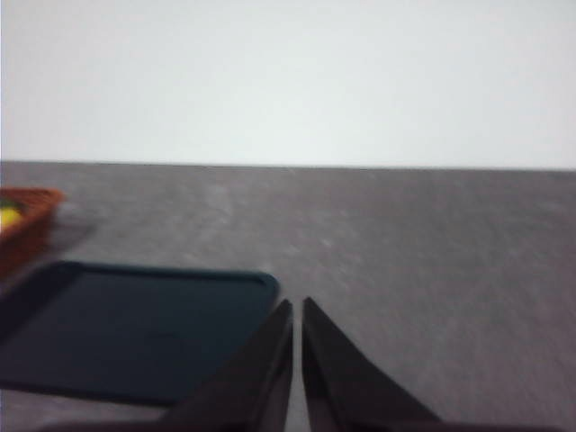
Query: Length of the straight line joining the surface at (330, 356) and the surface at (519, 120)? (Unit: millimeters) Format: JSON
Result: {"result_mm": 692}
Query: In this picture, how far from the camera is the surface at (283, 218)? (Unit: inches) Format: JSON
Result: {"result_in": 21.9}
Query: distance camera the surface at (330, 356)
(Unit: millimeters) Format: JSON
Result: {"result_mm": 86}
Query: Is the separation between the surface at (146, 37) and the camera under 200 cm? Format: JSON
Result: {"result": true}
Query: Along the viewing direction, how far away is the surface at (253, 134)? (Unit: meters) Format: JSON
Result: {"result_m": 0.724}
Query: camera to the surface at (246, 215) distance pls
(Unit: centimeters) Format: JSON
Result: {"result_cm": 56.9}
